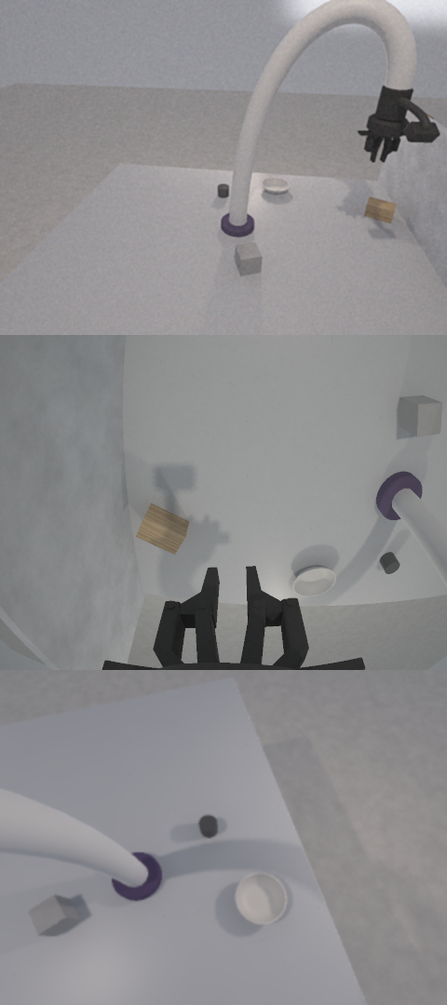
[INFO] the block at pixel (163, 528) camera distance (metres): 0.37
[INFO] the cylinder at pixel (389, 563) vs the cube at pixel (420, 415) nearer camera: cube
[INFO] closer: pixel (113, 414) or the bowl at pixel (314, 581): pixel (113, 414)
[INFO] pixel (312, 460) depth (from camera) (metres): 0.35
